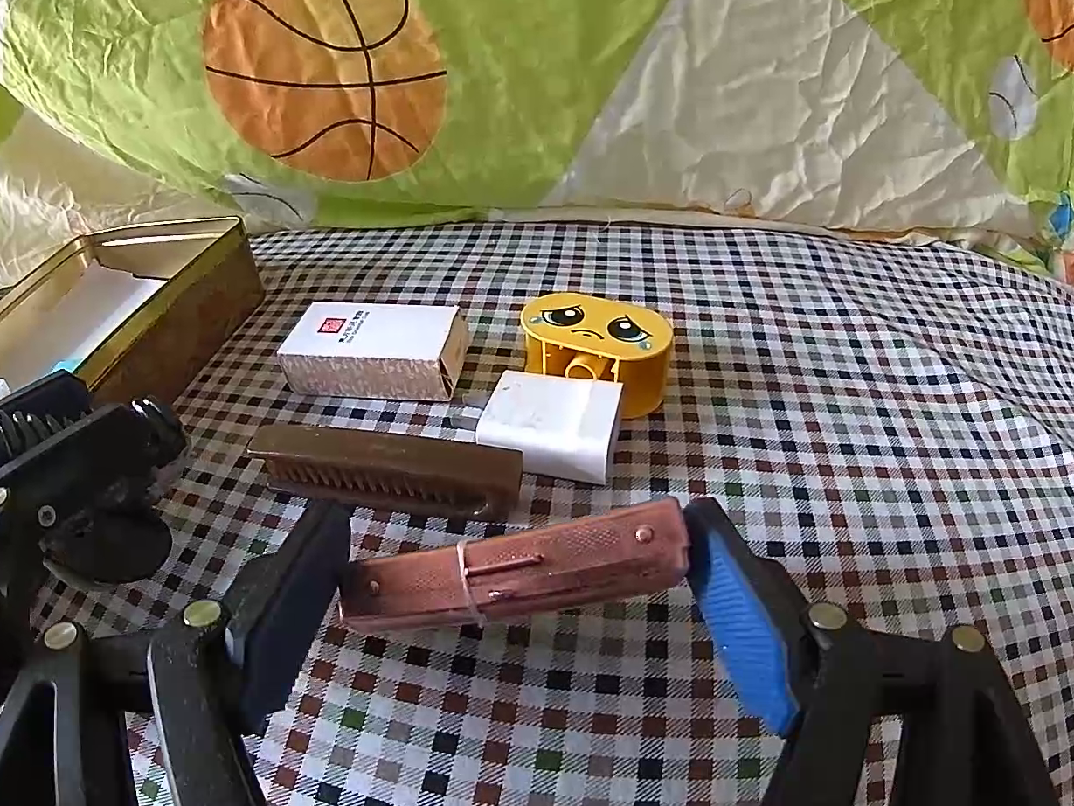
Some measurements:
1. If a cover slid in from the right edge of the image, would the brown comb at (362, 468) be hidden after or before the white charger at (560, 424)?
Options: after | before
after
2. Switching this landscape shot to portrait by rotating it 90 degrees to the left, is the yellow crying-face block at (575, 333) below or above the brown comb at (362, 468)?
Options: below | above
above
